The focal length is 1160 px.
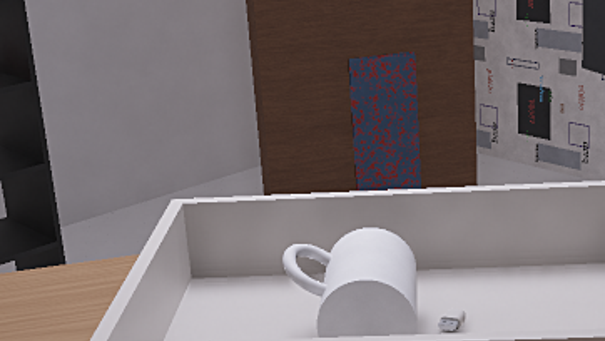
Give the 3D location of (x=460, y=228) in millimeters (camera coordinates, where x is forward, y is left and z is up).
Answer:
(1007, -138, -50)

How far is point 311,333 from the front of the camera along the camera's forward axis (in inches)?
36.11

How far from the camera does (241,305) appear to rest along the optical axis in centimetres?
98.0

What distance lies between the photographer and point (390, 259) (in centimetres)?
87.1

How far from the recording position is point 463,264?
3.338ft

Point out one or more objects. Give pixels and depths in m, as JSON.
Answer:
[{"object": "mug", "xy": [361, 285], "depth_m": 0.829}]

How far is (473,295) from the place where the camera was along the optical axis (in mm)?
963

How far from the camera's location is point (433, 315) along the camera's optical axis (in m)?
0.932

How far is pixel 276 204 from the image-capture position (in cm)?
101.5

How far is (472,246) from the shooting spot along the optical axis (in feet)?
3.318
